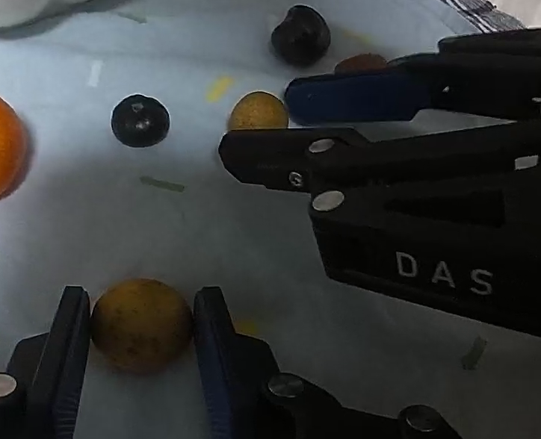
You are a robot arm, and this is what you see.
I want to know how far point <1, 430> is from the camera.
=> 6.4 centimetres.
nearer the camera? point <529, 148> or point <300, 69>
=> Point <529, 148>.
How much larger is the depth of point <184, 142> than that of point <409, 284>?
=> 8.7 centimetres.
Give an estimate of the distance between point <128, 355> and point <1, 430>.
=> 4.6 centimetres.
